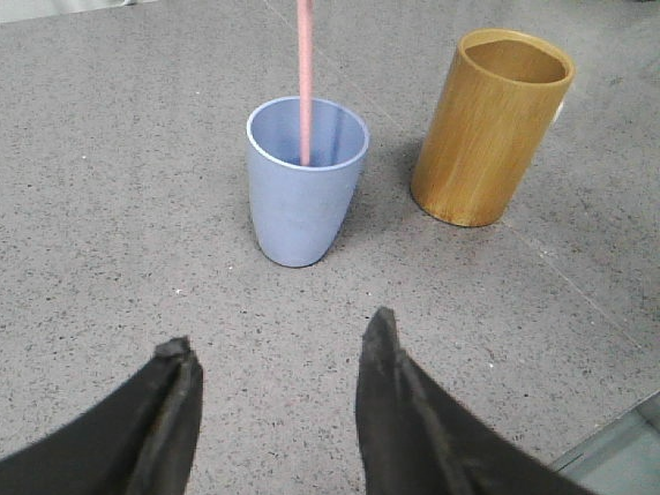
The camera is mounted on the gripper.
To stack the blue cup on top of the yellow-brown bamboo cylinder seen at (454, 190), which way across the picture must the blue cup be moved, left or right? right
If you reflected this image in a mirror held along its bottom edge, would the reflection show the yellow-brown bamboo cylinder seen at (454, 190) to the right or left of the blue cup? right
